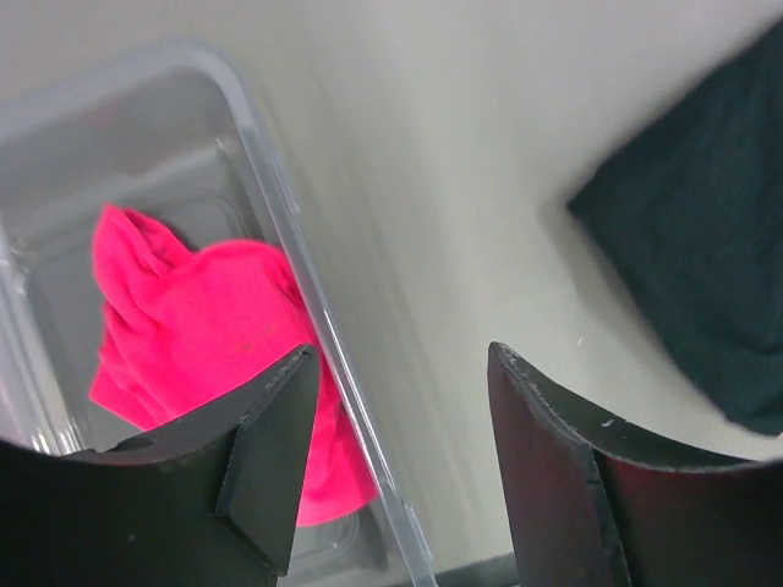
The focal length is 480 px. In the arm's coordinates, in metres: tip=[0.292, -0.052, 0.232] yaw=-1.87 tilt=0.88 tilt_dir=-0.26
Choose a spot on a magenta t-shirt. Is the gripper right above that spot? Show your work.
Magenta t-shirt: pixel (197, 344)
Going straight down, the gripper lands at: (418, 323)
Offset right in the image ≈ -0.139 m
Offset up in the image ≈ -0.010 m
Image right, in the arm's axes = (cos(yaw), sin(yaw)) = (cos(-1.87), sin(-1.87)) = (-0.295, -0.956)
Image up, in the arm's axes = (-sin(yaw), cos(yaw)) = (0.956, -0.295)
Move = offset right × image right + offset up × image up = -0.139 × (-0.295, -0.956) + (-0.010) × (0.956, -0.295) = (0.031, 0.136) m
New position = tip + move = (0.292, -0.052) + (0.031, 0.136) = (0.323, 0.084) m
Distance to move = √(0.031² + 0.136²) = 0.139 m
Lined up (within 0.02 m)? 0.139 ≥ 0.02, so no
